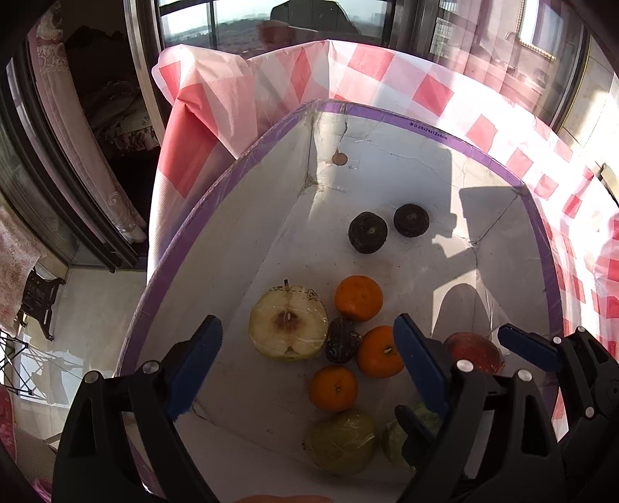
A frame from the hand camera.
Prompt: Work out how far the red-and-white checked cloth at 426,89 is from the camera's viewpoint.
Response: about 27.6 centimetres

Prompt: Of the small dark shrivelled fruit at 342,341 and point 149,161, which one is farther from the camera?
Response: point 149,161

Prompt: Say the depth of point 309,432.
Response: about 15.3 centimetres

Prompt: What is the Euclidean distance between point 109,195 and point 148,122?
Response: about 62.3 centimetres

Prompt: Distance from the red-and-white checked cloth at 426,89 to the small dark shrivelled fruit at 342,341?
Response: about 37.7 centimetres

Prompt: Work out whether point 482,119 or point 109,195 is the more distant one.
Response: point 109,195

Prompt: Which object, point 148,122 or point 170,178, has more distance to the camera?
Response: point 148,122

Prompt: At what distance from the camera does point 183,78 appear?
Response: about 9.7 centimetres

